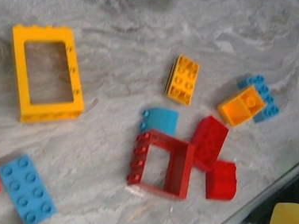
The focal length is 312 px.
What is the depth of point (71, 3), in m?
0.393
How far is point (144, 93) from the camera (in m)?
0.393
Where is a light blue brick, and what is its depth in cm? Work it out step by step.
Position in the image: (28, 189)
Opposite edges: (11, 160), (41, 221)
Size in pixels = sqrt((41 - 11)^2 + (221 - 160)^2) = 68 px
Real size: about 6.4 cm
Depth = focal length * real size / size in pixels = 312 * 6.4 / 68 = 29.4 cm
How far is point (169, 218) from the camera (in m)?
0.356
